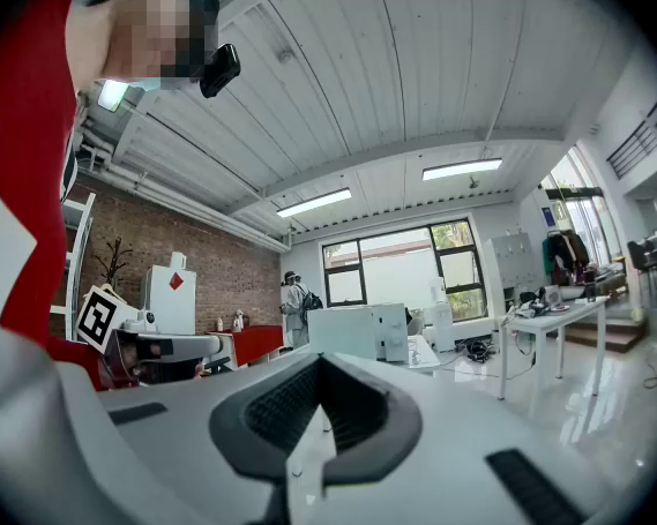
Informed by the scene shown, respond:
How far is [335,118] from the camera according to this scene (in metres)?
1.548

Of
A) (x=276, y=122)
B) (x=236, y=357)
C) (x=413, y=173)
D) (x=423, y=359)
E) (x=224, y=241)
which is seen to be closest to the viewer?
(x=423, y=359)

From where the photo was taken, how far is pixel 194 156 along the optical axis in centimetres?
166.7

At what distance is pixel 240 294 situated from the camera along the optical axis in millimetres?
3017

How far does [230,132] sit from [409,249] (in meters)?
3.755

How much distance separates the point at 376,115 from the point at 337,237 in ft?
8.940

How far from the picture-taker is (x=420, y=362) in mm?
601

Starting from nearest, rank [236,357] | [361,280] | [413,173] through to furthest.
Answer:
[236,357] < [413,173] < [361,280]

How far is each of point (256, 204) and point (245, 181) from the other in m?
0.395

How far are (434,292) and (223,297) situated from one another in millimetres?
3641

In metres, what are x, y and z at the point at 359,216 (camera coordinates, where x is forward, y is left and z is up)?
(3.731, -0.684, 1.012)

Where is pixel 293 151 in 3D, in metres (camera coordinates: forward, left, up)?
(1.940, 0.419, 1.380)

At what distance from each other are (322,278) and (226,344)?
8.106 ft

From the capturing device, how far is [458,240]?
332.3 cm

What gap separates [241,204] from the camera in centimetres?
261.2

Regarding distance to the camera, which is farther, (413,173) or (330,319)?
(413,173)

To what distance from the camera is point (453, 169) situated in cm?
180.3

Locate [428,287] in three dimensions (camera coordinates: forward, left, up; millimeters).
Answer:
(3362, -2106, -521)

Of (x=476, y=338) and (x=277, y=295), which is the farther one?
(x=277, y=295)

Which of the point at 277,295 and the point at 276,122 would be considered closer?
the point at 276,122

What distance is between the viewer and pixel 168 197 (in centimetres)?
176.1

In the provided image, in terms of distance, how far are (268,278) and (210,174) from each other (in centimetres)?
246.1

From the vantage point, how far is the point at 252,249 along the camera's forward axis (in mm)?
3520
